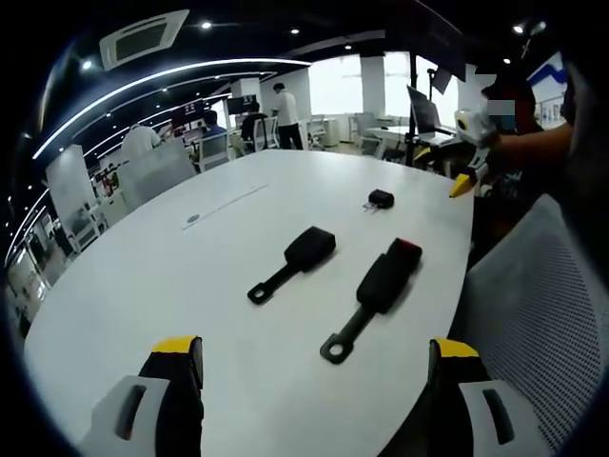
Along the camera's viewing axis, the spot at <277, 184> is 0.583 m out.
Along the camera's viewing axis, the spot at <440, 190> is 0.492 m out.
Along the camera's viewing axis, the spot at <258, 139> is 2.392 m out.
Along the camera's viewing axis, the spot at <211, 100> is 4.550 m out.
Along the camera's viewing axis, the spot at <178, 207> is 0.560 m out.
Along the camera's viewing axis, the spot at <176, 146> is 0.906 m out.
